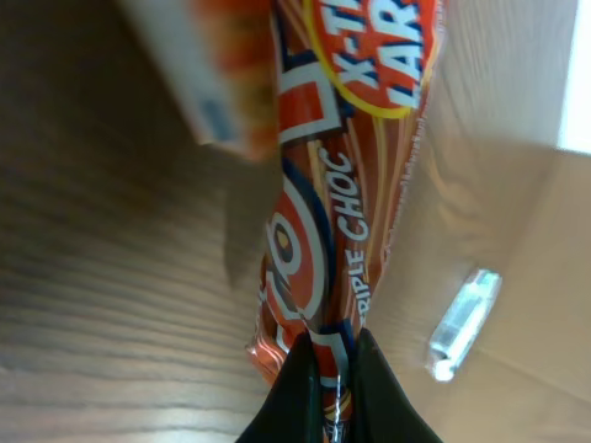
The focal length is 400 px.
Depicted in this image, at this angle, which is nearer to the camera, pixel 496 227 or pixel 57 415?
pixel 57 415

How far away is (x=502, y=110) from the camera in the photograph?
12.89 inches

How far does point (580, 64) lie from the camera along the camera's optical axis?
18.35 inches

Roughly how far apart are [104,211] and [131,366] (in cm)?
5.0

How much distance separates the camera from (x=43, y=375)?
10.2 centimetres

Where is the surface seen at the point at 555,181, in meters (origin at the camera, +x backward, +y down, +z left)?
(-0.601, -0.064, -0.415)

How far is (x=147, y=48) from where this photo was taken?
0.094 meters

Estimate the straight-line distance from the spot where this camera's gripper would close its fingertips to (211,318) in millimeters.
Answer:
58

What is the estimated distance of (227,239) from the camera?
13.4cm

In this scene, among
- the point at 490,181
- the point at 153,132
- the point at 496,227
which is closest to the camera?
the point at 153,132

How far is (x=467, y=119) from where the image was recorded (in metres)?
0.269

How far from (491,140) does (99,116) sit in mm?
325

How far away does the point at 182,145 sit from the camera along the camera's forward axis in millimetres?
110

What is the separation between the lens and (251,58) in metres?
0.118

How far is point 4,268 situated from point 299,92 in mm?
71

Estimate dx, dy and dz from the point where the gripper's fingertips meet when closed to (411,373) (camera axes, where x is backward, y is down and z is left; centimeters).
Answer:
(-28.8, 11.4, -10.6)

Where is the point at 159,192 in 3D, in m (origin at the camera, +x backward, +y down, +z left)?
(-0.109, -0.008, 0.036)

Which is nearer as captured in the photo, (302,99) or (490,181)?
(302,99)

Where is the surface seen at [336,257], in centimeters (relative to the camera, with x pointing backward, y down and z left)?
(-7.9, 0.7, -0.8)

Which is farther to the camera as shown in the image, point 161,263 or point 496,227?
point 496,227

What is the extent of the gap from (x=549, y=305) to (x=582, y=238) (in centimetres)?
11.4

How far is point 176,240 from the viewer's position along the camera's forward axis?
0.390 ft

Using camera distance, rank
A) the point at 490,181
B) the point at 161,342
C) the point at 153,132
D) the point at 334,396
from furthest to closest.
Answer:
the point at 490,181 > the point at 161,342 > the point at 153,132 > the point at 334,396

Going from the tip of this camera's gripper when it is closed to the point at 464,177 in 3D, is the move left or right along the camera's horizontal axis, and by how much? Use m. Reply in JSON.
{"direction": "right", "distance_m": 0.128}

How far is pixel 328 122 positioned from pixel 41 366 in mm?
90

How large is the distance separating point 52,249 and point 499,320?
24.80 inches

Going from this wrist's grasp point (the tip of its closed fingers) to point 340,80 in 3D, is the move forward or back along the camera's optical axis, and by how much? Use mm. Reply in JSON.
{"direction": "back", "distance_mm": 18}
